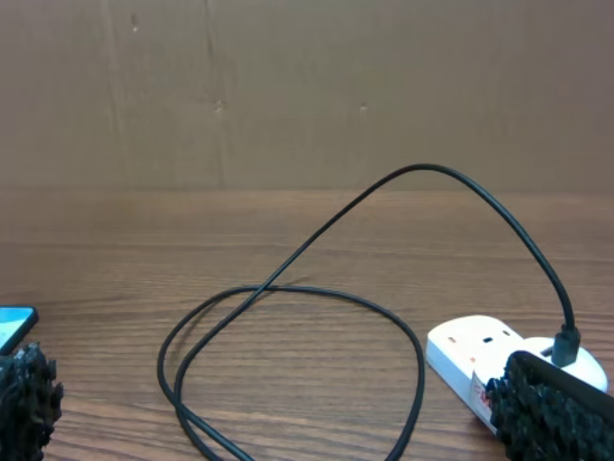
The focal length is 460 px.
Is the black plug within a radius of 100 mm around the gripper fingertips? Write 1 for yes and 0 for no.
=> 0
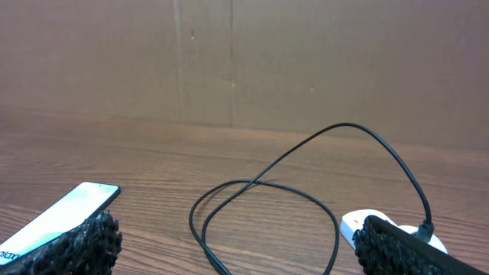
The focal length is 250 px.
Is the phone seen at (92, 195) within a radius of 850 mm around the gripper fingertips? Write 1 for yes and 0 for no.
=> 1
